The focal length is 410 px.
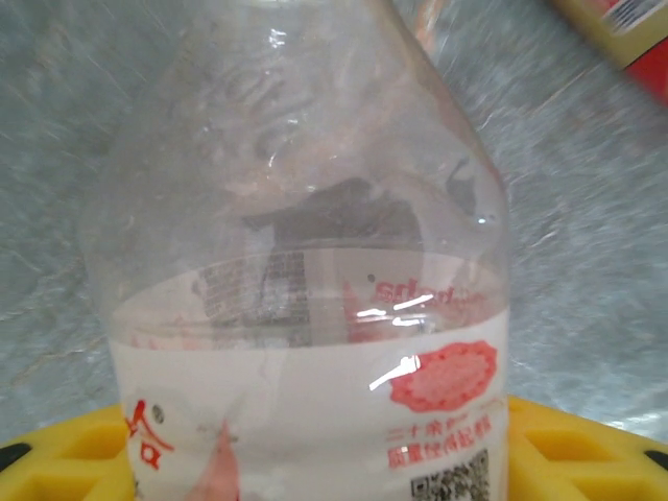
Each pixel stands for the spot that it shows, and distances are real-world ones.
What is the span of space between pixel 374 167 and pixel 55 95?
0.120 m

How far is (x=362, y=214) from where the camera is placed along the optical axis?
144 mm

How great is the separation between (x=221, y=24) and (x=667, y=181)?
16.3 centimetres

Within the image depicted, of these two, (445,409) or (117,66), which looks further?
(117,66)

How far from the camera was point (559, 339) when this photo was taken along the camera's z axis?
0.144 m

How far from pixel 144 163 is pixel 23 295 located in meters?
0.071

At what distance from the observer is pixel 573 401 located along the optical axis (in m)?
0.145

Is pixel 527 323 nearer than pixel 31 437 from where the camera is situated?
No

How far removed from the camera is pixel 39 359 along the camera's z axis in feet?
0.516

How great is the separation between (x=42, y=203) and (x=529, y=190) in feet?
0.584

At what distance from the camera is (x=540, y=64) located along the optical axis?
138mm

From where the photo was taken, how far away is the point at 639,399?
14.3 centimetres

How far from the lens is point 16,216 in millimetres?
154

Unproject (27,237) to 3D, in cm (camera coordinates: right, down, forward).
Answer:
(-11.5, -0.5, 15.4)

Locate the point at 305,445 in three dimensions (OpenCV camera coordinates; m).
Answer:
(-0.003, 0.023, 0.048)

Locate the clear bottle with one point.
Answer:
[313,261]

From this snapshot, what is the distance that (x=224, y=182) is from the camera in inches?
5.77
